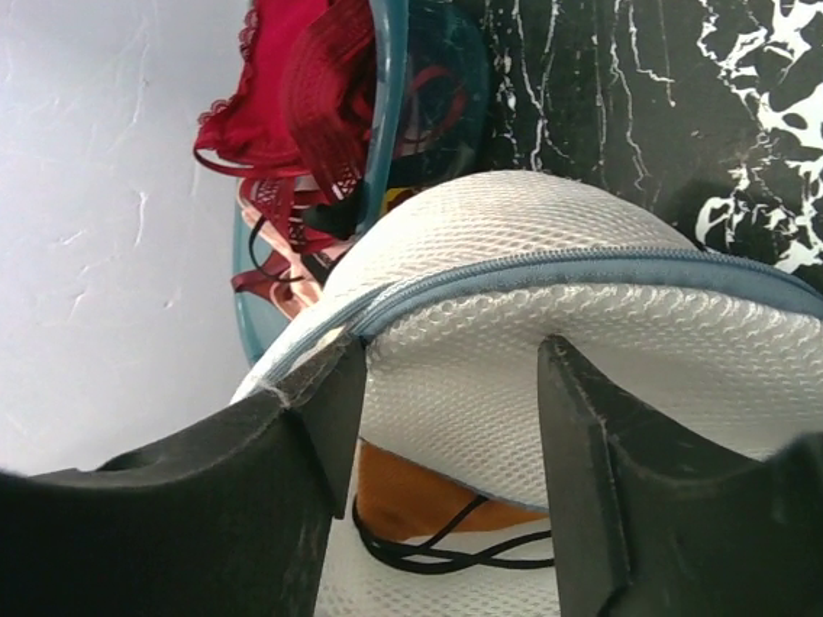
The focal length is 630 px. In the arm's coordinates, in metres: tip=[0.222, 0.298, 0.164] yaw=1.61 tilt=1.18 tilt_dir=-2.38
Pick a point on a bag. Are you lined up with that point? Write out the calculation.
Bag: pixel (516, 258)
Going straight down, the gripper lands at: (447, 350)
Error right in the image ~ 0.013 m
Error up in the image ~ 0.023 m
Image right, in the arm's axes = (cos(yaw), sin(yaw)) = (cos(1.61), sin(1.61)) = (-0.039, 0.999)
Image up, in the arm's axes = (-sin(yaw), cos(yaw)) = (-0.999, -0.039)
Move = error right * image right + error up * image up = 0.013 * (-0.039, 0.999) + 0.023 * (-0.999, -0.039) = (-0.023, 0.012) m
Target = tip + move = (0.222, 0.298) + (-0.023, 0.012) = (0.199, 0.310) m
Length of the move = sqrt((-0.023)**2 + 0.012**2) = 0.026 m
Lined up (within 0.02 m)? 0.026 >= 0.02, so no
